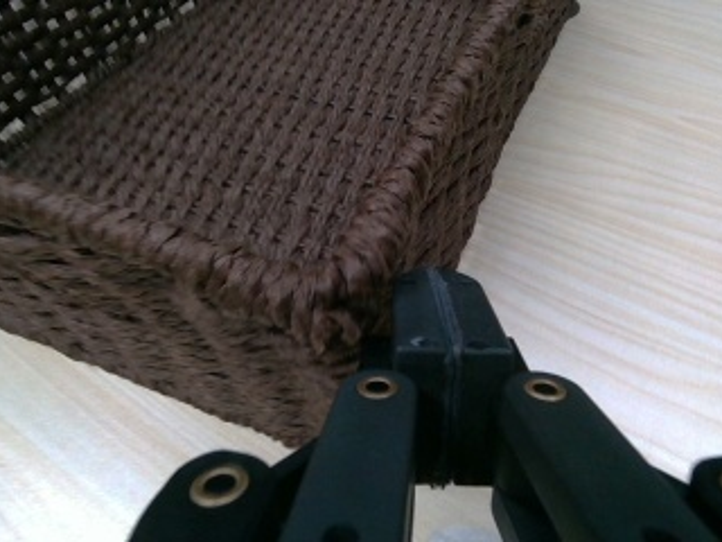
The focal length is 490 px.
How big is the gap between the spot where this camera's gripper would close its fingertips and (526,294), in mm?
122

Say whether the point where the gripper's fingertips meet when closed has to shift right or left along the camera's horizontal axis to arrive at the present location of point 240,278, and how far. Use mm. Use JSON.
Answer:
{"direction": "left", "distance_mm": 39}

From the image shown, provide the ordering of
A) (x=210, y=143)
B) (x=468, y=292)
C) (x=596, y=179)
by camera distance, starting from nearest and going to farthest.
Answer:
(x=468, y=292)
(x=596, y=179)
(x=210, y=143)

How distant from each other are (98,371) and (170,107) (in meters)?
0.17

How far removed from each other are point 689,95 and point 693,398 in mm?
205

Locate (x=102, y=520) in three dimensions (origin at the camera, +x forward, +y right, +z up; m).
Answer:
(0.175, -0.091, -0.088)

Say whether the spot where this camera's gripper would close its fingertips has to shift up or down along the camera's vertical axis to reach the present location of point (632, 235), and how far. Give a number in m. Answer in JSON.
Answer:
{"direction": "up", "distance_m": 0.024}

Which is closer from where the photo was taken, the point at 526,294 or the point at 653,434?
the point at 653,434

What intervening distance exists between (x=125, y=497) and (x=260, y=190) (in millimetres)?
150

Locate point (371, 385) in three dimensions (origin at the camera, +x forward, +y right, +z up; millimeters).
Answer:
(70, 2, -16)

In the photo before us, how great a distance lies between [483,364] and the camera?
72 millimetres

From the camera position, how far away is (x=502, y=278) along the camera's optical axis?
0.732ft

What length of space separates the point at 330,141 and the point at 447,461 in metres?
0.23

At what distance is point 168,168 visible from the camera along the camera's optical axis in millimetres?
274

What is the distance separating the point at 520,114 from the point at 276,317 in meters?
0.25

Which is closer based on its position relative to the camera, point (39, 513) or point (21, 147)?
point (39, 513)

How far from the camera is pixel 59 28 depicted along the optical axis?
299 mm

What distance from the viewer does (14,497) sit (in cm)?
18.2

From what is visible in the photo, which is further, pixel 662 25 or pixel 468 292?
pixel 662 25

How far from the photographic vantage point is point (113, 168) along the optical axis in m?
0.28

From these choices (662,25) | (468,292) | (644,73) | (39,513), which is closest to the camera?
(468,292)

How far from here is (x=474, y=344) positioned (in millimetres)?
74

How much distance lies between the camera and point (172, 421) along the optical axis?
0.639 ft

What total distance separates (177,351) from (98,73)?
0.26 metres

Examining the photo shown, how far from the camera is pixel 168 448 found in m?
0.19

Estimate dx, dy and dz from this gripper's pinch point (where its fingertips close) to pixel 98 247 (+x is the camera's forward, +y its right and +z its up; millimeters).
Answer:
(1, -73, 12)

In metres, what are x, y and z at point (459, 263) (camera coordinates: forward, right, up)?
(0.230, 0.046, 0.004)
